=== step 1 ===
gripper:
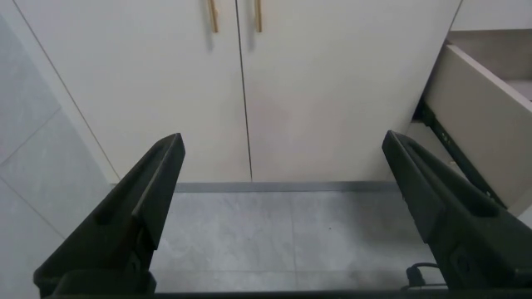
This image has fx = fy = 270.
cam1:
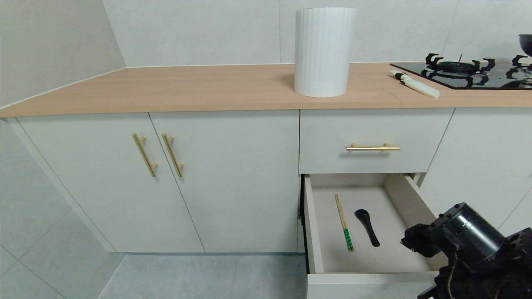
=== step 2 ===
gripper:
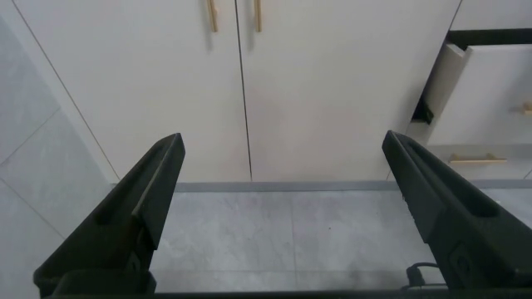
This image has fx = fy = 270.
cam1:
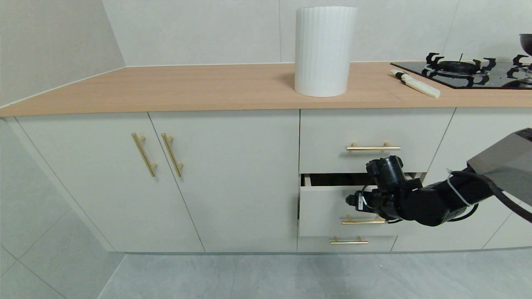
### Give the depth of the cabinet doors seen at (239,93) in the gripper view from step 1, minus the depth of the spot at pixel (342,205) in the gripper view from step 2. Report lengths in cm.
-29.0 cm

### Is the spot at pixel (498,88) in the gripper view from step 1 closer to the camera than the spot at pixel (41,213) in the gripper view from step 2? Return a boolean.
true

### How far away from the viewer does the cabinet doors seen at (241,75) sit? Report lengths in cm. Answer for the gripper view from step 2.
~59.3 cm

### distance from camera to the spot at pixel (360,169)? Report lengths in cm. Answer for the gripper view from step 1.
~82.6 cm

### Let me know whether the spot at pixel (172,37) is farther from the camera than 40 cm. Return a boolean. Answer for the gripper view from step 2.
true

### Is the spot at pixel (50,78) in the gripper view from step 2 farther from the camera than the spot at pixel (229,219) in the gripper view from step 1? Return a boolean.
false

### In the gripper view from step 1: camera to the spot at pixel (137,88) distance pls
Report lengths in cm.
~60.8 cm

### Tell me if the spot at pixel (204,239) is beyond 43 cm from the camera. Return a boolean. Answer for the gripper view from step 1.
true

